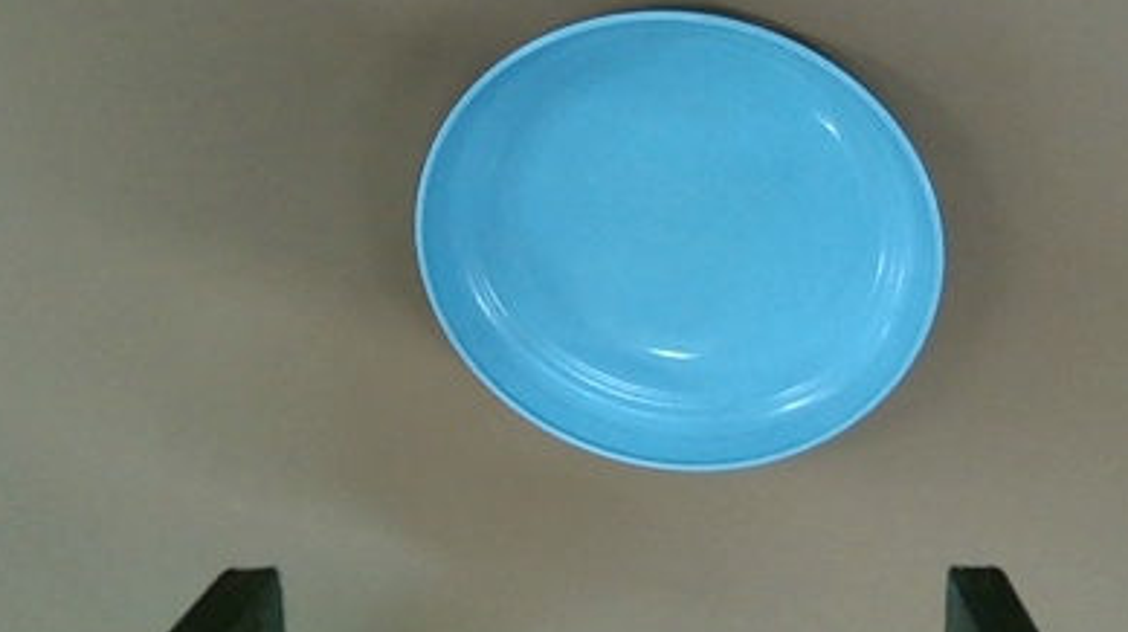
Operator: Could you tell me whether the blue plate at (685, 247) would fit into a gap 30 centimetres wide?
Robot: Yes
